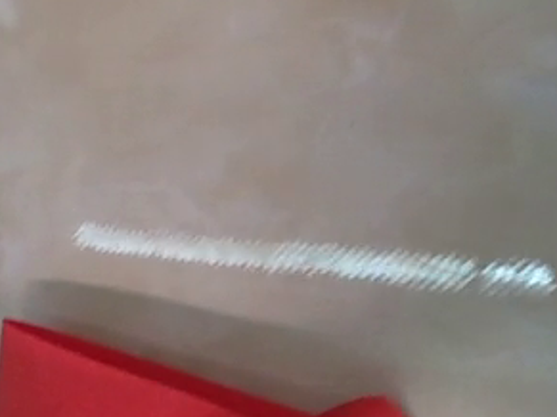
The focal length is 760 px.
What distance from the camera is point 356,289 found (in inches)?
5.19

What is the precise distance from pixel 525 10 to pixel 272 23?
4.2 centimetres

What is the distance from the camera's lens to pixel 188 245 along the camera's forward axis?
0.470 ft

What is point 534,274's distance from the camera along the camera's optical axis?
122mm

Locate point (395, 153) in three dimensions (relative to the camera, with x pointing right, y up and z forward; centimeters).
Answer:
(1.9, 0.9, 13.0)

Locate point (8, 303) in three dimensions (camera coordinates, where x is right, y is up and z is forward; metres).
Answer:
(-0.059, -0.021, 0.159)

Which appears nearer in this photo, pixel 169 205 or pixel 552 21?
pixel 552 21

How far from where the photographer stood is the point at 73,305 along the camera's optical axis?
0.501ft

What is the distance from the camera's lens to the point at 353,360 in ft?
0.433

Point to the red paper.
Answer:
[111, 408]

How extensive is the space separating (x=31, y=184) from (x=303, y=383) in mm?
71

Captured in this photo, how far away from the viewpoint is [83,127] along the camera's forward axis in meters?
0.152

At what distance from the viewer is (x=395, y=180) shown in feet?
0.425

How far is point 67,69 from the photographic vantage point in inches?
6.05

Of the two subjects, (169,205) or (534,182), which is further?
(169,205)

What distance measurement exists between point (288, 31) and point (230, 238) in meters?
0.039

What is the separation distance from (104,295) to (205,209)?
2.9 cm
